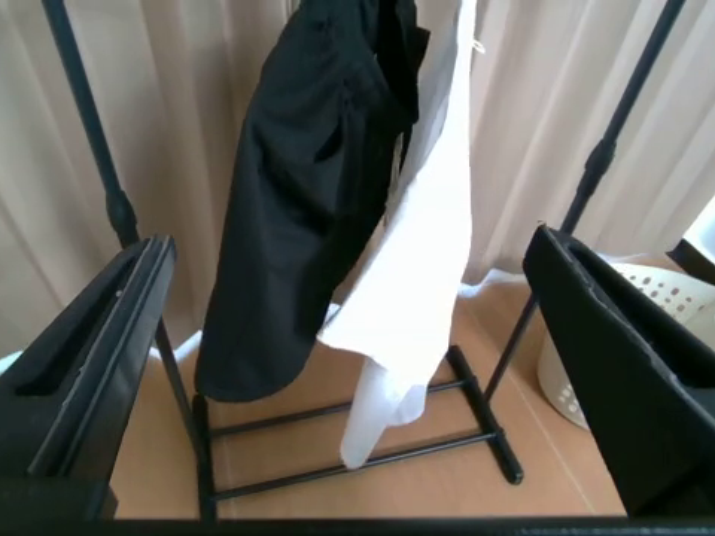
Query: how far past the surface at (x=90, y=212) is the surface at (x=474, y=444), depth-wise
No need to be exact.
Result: 1 foot.
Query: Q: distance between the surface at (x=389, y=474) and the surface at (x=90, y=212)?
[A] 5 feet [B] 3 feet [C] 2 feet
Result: [B]
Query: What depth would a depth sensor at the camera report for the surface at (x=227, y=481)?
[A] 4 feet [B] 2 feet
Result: [A]
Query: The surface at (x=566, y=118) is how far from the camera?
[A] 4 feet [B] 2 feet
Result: [A]
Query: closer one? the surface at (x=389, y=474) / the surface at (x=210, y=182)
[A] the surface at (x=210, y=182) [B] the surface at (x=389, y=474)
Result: [A]
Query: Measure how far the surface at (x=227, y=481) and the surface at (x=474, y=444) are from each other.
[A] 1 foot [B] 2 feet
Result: [B]
